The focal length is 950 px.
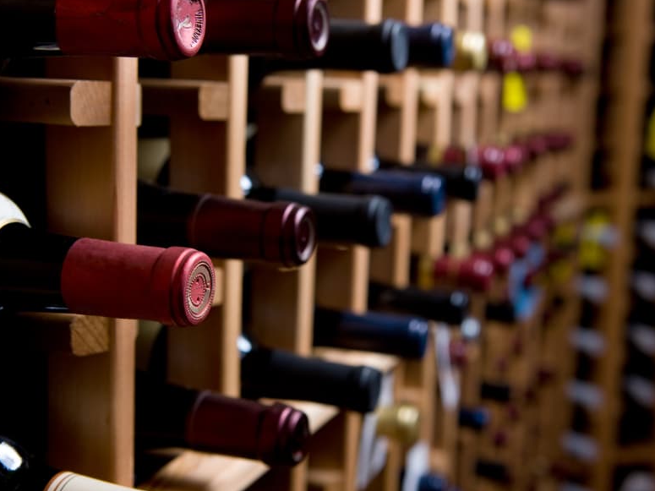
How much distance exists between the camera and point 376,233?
0.60 metres

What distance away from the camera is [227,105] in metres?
0.53

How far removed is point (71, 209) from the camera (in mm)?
447

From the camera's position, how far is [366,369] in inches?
23.7

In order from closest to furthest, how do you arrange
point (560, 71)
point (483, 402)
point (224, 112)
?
point (224, 112) < point (483, 402) < point (560, 71)

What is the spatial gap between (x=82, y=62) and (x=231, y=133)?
0.37 feet

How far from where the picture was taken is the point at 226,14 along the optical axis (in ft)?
1.47

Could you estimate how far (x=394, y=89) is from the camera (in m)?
0.83

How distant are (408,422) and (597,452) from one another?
4.58 feet

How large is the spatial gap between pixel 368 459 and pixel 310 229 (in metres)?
0.39

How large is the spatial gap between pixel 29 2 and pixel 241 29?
102mm

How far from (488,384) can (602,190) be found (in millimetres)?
932

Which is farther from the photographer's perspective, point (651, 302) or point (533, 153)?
point (651, 302)

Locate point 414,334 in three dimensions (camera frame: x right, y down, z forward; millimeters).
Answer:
(64, 65, 700)

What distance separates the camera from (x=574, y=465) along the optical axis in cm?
210

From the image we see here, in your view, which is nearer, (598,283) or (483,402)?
(483,402)

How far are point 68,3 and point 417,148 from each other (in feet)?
2.18

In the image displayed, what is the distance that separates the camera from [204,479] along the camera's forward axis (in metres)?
0.54

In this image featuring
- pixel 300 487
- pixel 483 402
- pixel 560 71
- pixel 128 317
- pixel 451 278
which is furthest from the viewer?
pixel 560 71

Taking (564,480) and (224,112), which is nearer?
(224,112)

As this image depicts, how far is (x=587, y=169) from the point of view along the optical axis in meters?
1.92

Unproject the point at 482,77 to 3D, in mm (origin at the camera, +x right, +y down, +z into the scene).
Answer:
(184, -200, 1135)

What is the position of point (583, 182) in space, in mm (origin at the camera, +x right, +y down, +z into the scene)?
(507, -124, 1885)
